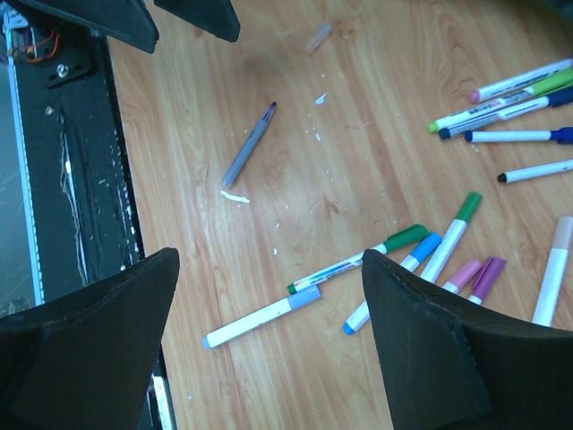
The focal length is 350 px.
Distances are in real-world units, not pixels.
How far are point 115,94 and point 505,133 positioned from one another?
42.8cm

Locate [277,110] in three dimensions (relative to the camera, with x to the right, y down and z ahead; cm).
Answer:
(-0.6, -11.0, 37.6)

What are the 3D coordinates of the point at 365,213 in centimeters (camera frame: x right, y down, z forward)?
(8.0, 0.1, 34.1)

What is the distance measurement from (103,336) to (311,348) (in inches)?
10.48

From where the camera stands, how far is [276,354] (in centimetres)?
33.1

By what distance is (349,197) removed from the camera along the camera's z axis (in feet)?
1.137

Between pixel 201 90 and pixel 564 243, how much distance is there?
387mm

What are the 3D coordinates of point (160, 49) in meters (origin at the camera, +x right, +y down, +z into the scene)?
(-0.148, -0.196, 0.415)

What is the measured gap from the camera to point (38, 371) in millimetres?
66

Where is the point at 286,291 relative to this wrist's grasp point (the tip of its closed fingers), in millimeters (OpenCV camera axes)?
(9, 57, 191)

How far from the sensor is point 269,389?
1.072 feet

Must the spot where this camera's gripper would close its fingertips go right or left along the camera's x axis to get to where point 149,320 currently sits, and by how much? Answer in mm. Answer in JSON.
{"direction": "left", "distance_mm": 40}

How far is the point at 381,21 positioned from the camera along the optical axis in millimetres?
375

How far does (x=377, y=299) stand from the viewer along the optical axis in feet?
0.420

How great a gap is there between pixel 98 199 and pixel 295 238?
0.230 meters

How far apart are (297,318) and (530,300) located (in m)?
0.208

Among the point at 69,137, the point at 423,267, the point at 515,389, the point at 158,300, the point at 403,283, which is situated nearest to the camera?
the point at 515,389

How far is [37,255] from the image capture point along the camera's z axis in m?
0.391

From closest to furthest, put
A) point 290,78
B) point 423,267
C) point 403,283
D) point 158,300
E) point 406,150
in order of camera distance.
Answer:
point 403,283
point 158,300
point 423,267
point 406,150
point 290,78

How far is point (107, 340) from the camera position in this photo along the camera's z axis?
91 millimetres

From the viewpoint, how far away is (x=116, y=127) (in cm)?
40.8

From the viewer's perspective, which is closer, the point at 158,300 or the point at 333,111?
the point at 158,300

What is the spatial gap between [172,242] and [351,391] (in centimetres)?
22.9

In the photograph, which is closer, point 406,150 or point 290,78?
point 406,150

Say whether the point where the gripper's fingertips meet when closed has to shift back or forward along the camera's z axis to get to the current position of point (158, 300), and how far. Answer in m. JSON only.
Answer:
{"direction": "back", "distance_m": 0.021}

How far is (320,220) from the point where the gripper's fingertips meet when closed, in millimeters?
203
